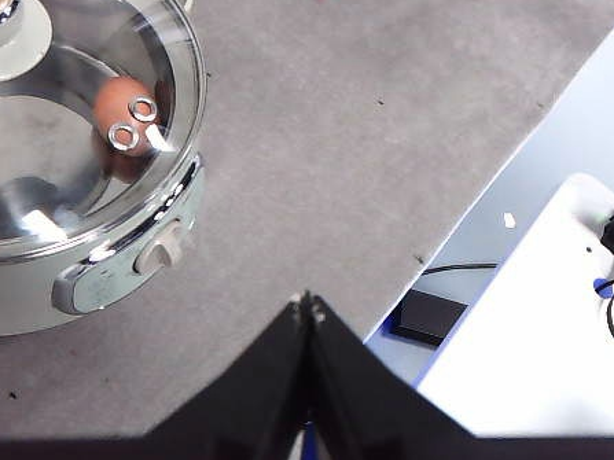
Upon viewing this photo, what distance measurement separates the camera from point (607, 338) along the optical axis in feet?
1.791

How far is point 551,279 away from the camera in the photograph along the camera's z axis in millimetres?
559

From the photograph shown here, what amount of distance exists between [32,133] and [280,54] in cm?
24.4

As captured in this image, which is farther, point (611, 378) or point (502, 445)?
point (611, 378)

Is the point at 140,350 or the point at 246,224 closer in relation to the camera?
the point at 140,350

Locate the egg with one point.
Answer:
(122, 107)

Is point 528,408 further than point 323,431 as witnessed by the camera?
Yes

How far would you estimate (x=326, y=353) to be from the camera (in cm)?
10.3

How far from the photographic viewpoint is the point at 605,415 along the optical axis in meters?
0.515

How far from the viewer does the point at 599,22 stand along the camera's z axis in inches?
30.19

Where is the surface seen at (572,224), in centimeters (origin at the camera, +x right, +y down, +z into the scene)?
(25.1, -0.6, 59.3)

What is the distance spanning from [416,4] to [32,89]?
423 millimetres

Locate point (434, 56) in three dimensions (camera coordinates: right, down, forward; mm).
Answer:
(137, -186, 659)

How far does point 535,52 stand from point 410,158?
0.244 m

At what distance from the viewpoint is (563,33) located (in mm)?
737

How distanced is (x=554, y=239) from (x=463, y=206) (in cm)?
8.8

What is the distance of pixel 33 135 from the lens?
0.465 meters

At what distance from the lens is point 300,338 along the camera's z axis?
0.362 feet
